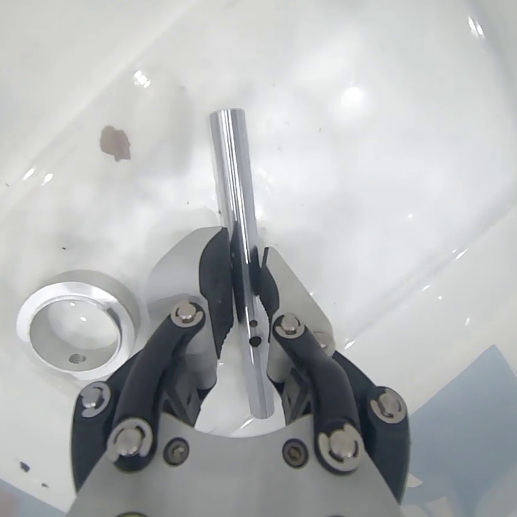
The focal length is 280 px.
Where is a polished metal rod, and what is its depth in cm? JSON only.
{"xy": [230, 167], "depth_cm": 12.4}
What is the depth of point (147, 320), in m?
0.14
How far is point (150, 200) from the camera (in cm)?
12.6
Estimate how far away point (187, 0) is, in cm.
10.5
